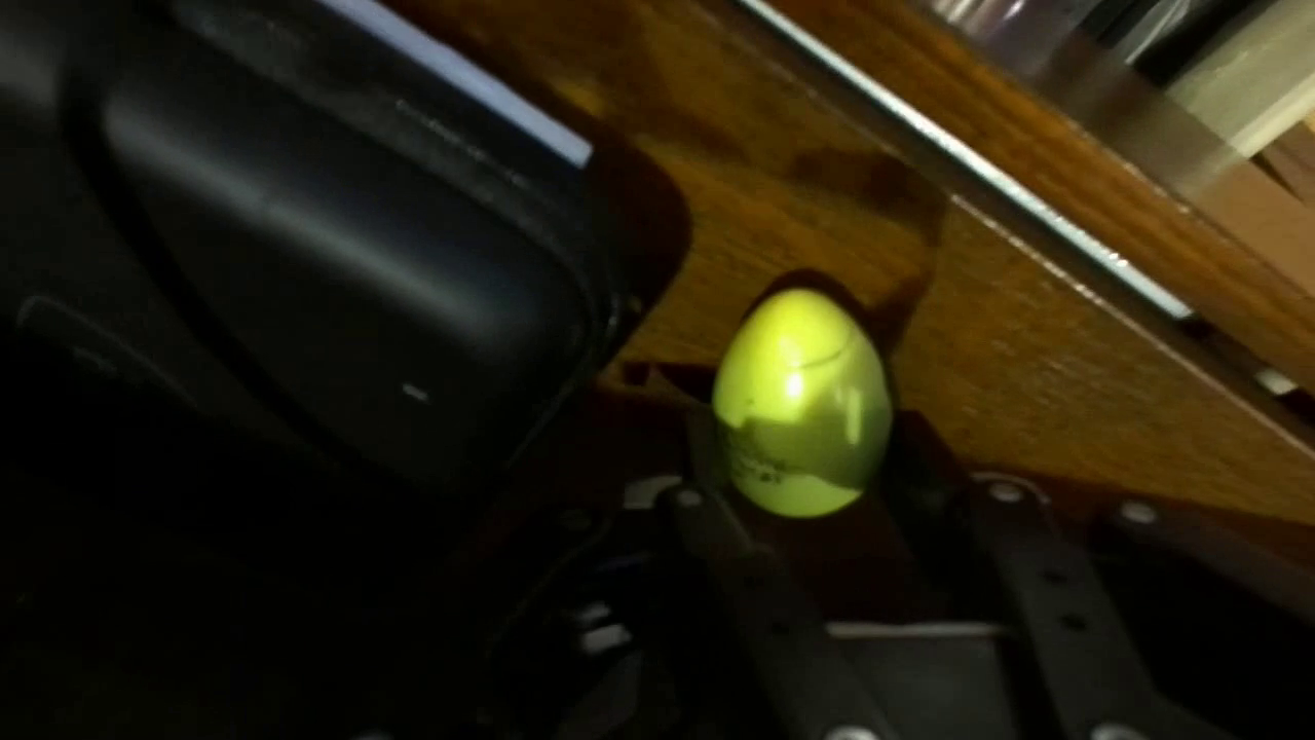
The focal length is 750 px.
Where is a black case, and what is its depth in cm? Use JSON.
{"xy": [308, 250], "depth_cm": 9.6}
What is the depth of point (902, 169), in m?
0.143
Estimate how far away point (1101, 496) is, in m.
0.189
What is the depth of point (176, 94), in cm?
9.0
